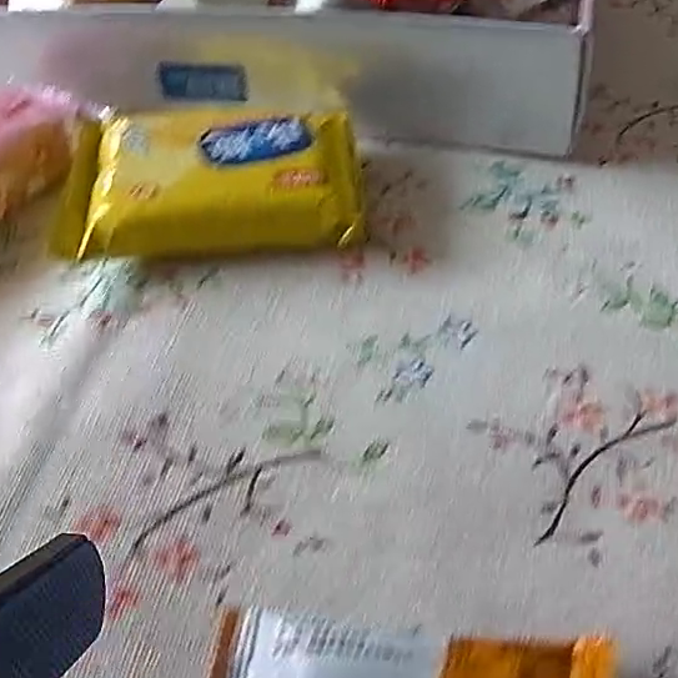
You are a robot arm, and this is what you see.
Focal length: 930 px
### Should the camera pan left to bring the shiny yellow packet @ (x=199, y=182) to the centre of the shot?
yes

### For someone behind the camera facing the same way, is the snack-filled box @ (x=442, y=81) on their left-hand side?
no

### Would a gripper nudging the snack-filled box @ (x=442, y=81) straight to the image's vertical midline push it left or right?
left

